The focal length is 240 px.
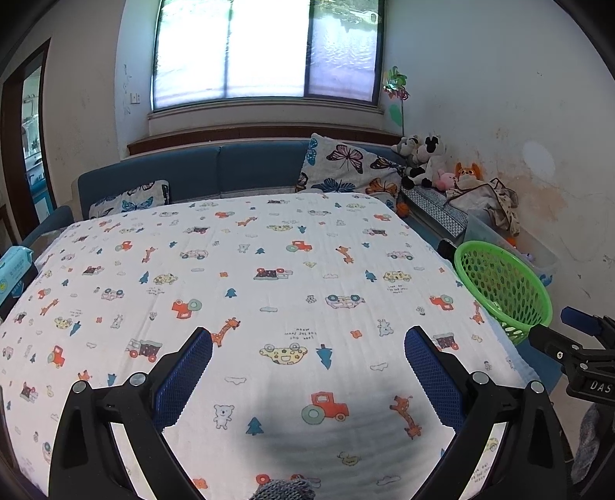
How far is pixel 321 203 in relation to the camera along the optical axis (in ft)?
1.968

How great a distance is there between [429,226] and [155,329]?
129.9 cm

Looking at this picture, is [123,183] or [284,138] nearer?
[123,183]

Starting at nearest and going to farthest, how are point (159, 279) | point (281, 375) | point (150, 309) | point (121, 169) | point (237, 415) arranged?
point (237, 415)
point (281, 375)
point (150, 309)
point (159, 279)
point (121, 169)

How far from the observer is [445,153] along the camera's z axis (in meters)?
1.222

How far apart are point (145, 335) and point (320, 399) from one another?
22.6 cm

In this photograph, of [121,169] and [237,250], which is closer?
[237,250]

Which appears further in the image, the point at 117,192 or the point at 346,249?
the point at 117,192

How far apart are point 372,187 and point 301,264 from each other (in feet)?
3.382

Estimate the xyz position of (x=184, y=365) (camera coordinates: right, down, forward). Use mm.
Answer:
(-48, 45, 77)

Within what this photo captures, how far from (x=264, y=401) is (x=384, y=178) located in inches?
51.84

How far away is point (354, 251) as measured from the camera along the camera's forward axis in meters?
0.423

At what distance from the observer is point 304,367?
0.230 metres

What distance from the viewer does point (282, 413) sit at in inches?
7.23

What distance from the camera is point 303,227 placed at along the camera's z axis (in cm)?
48.6

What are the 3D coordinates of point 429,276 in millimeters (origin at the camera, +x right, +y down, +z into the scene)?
(207, 44, 369)

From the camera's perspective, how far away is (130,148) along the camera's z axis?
1240 millimetres

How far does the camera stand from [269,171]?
1275 millimetres

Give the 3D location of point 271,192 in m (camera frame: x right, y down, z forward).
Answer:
(-0.202, -0.325, 1.323)

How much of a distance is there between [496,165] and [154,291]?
1415 mm

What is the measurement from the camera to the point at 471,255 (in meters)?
0.465

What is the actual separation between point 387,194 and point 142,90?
6.610 ft

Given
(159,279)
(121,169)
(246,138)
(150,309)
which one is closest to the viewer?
(150,309)
